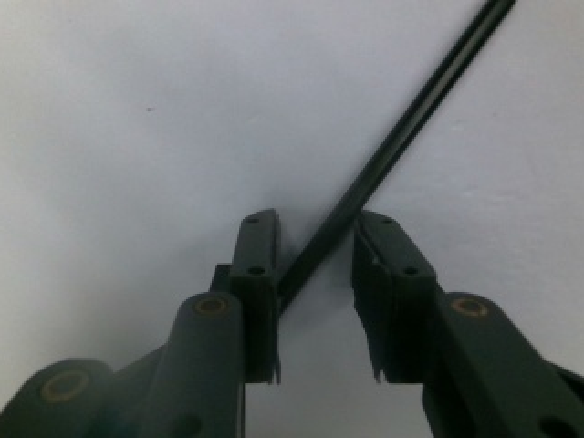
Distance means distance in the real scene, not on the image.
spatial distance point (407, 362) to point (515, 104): 70 millimetres
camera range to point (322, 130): 101 millimetres
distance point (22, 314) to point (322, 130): 102 millimetres
